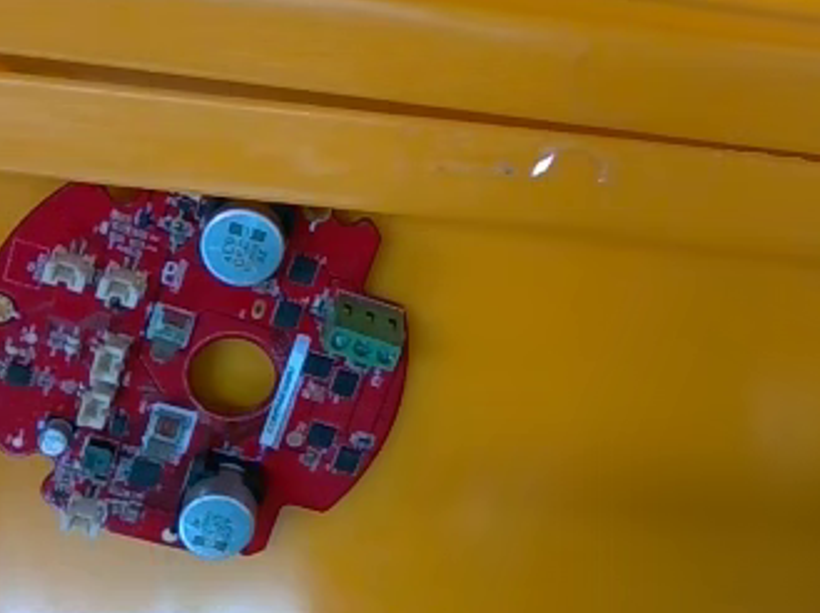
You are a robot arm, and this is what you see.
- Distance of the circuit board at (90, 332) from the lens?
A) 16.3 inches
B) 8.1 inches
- B) 8.1 inches
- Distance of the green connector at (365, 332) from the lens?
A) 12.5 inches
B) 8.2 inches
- B) 8.2 inches
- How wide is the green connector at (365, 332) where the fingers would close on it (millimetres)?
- 17 millimetres
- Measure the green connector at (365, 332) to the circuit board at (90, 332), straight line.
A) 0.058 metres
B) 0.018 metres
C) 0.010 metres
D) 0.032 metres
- A) 0.058 metres
